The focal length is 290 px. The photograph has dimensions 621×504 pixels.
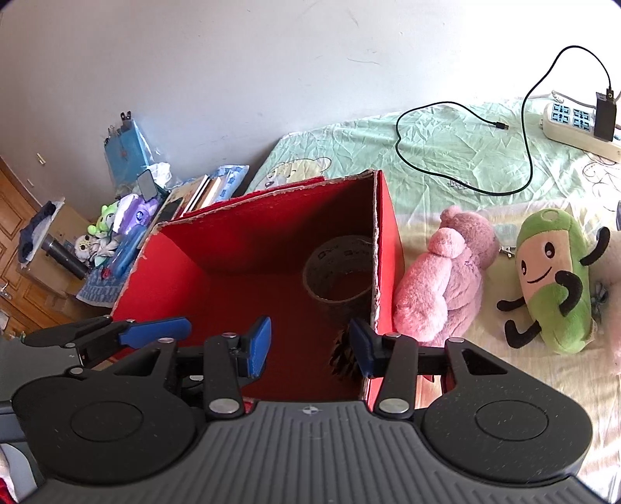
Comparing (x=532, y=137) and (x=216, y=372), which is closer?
(x=216, y=372)

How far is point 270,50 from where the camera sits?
49.8cm

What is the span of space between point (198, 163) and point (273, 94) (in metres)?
0.360

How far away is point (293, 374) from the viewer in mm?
279

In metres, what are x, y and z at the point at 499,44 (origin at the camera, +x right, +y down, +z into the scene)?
(0.346, -0.381, 0.346)

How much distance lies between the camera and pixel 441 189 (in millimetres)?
362

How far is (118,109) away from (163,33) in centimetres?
34.5

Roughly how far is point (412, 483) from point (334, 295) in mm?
289

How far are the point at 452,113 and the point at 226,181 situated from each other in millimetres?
515

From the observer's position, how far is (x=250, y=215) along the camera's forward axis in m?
0.298

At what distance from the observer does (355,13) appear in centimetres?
39.6

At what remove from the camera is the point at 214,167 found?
81.6 cm

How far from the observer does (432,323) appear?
0.583 ft

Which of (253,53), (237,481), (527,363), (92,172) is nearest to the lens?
(237,481)

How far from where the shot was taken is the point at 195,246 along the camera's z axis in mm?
364

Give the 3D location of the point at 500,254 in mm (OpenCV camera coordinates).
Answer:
(204, 4, 268)

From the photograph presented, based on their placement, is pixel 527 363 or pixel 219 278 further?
pixel 219 278

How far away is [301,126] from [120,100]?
1.957 feet

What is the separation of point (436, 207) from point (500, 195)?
0.090 m

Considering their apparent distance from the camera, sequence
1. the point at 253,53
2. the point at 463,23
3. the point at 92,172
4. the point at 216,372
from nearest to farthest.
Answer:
the point at 216,372, the point at 463,23, the point at 253,53, the point at 92,172

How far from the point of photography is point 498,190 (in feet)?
1.045

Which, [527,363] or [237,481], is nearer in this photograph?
[237,481]

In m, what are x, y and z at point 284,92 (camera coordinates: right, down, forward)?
(-0.062, -0.352, 0.577)
